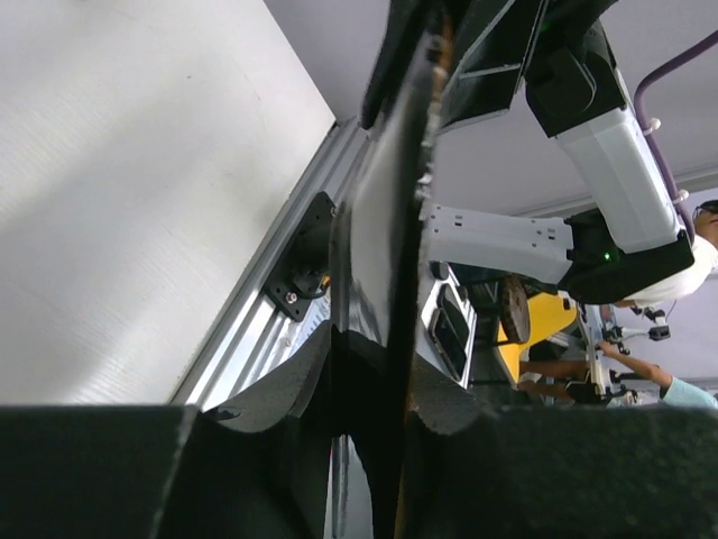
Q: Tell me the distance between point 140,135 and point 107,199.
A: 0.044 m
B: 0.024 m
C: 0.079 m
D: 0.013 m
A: C: 0.079 m
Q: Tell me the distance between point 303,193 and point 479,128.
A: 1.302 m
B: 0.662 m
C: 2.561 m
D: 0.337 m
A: D: 0.337 m
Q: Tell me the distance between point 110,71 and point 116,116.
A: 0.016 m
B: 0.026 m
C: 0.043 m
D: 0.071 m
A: C: 0.043 m
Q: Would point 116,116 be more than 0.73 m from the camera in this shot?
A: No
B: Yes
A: A: No
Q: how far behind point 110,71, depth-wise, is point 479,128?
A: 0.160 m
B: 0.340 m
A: B: 0.340 m
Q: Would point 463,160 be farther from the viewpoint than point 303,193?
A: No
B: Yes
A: B: Yes
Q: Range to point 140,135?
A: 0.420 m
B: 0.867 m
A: A: 0.420 m
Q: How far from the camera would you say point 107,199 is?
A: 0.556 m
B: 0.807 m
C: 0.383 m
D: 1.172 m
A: C: 0.383 m
